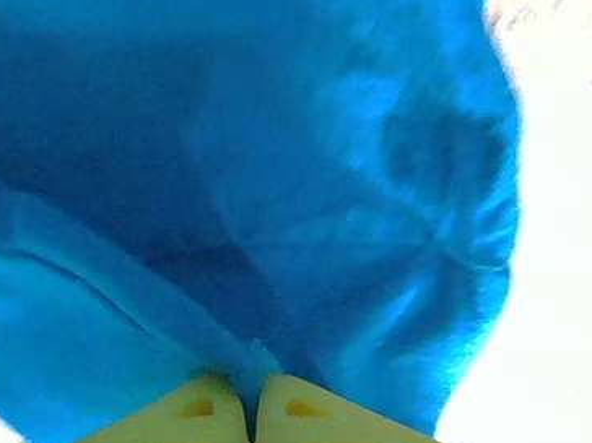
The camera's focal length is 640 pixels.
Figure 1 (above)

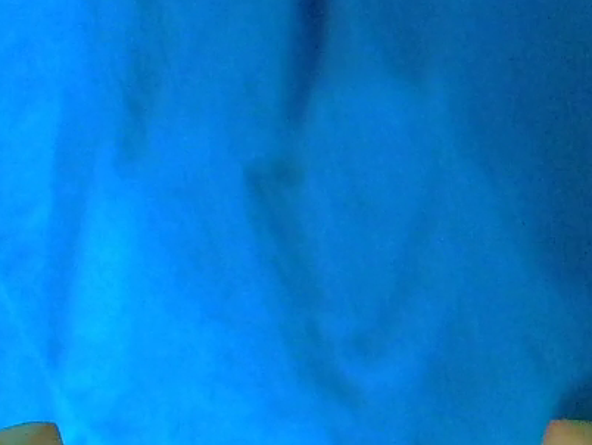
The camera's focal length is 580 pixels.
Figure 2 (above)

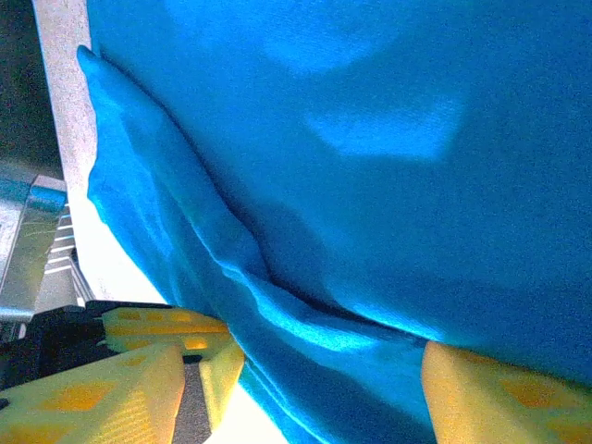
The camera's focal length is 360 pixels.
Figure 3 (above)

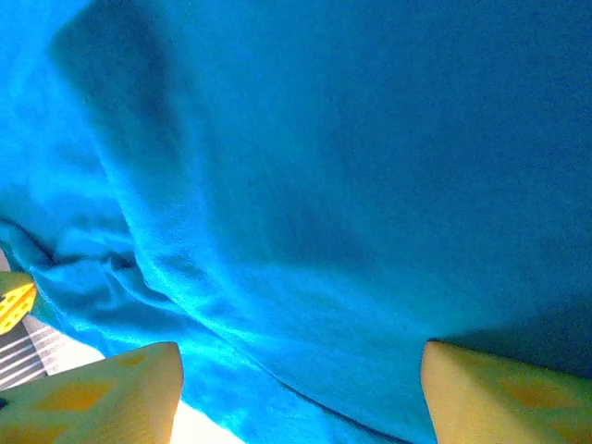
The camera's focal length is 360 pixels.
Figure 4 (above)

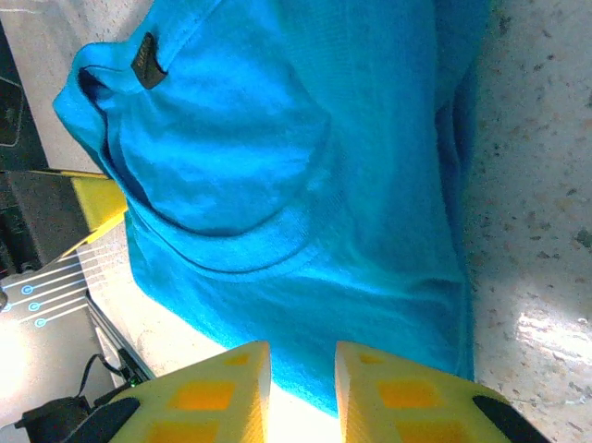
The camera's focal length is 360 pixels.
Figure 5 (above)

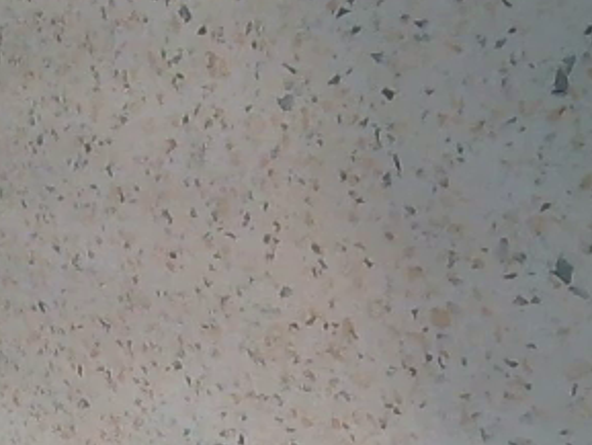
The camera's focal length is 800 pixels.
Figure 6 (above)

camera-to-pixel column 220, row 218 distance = 20.4 centimetres
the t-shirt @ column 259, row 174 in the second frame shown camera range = 14.5 centimetres
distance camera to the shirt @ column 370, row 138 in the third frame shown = 9.3 centimetres
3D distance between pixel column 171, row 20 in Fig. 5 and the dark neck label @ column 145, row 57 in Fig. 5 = 2.0 centimetres
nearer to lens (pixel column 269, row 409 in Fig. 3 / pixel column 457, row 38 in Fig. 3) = pixel column 457, row 38 in Fig. 3
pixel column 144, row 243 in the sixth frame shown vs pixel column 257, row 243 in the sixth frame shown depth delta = 3.2 centimetres
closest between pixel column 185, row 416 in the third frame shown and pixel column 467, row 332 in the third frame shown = pixel column 467, row 332 in the third frame shown
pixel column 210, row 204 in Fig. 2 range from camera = 15.5 centimetres
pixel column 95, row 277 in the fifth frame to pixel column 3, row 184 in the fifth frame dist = 43.5 centimetres
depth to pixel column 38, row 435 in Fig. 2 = 8.5 centimetres
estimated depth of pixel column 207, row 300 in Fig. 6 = 21.1 centimetres
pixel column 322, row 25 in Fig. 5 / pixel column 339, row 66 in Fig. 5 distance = 1.1 centimetres
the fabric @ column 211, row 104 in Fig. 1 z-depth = 15.4 centimetres
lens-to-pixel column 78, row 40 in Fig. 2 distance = 16.3 centimetres
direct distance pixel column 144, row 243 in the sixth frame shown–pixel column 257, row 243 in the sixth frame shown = 4.6 centimetres
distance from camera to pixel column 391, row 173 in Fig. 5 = 9.6 centimetres
